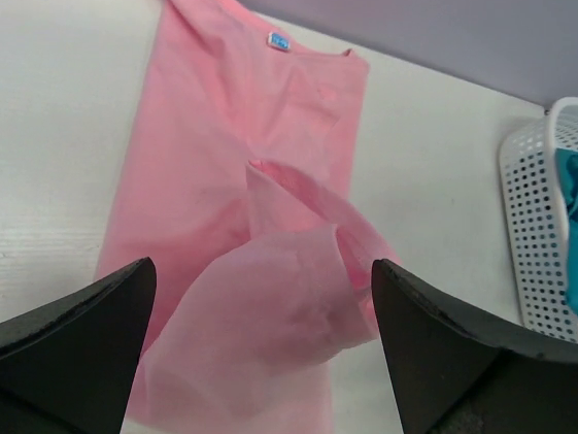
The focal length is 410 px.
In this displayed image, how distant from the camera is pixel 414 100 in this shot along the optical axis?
51.7cm

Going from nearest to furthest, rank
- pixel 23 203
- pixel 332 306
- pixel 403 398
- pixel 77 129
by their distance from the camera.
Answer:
pixel 403 398 → pixel 332 306 → pixel 23 203 → pixel 77 129

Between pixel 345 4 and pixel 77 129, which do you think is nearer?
pixel 77 129

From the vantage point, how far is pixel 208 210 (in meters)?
0.351

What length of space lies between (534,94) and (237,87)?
0.497m

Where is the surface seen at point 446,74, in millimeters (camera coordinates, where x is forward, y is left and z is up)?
(557, -215, 194)

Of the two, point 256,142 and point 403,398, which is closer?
point 403,398

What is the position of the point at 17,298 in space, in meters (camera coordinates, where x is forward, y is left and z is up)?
(0.269, 0.186, -0.056)

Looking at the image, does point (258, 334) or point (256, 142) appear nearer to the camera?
point (258, 334)

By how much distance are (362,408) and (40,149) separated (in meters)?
0.371

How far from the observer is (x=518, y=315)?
0.567 meters

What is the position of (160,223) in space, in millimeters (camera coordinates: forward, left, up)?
(328, 105, -5)

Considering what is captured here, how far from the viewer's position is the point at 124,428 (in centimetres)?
29.2

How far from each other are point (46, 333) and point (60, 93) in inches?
11.09

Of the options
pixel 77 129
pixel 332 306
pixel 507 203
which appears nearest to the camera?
pixel 332 306

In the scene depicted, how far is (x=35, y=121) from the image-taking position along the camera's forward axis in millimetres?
291

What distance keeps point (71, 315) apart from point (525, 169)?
57.4cm

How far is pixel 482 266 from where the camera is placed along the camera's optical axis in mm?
542

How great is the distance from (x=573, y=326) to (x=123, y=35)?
0.565m

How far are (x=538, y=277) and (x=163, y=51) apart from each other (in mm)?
507

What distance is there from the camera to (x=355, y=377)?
1.340ft

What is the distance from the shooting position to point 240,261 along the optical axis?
17.8 centimetres

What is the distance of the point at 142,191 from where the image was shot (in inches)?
12.77
